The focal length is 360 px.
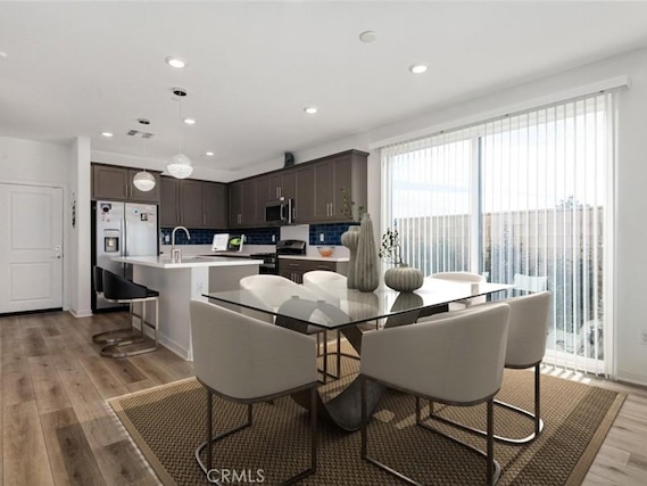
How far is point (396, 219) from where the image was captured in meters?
4.46

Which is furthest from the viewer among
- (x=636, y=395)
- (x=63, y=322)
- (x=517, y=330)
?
(x=63, y=322)

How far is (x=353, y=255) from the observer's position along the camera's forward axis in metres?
2.37

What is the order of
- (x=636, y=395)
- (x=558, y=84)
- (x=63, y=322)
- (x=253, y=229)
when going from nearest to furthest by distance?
(x=636, y=395)
(x=558, y=84)
(x=63, y=322)
(x=253, y=229)

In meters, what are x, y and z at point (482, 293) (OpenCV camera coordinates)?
(0.92, 0.29, 2.14)

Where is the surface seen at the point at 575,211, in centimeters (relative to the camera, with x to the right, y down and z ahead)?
(209, -26, 308)

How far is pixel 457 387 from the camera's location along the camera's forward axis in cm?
148

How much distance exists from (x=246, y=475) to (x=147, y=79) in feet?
10.4

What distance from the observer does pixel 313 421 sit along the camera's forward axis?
157 cm

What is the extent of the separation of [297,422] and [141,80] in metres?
3.09

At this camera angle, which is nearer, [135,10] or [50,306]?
[135,10]

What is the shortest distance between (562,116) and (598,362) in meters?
2.04

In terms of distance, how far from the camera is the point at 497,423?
2.14 meters

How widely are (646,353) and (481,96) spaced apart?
2578 millimetres

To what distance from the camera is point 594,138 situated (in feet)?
9.88

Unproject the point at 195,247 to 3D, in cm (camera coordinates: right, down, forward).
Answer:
(-250, 9, 702)

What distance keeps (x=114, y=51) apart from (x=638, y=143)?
158 inches

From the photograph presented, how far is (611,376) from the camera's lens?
9.48 ft

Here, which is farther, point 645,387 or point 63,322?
point 63,322

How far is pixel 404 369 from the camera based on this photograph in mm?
1573

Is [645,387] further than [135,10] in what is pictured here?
Yes

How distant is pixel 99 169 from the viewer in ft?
17.6

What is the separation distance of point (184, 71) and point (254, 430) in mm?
2818
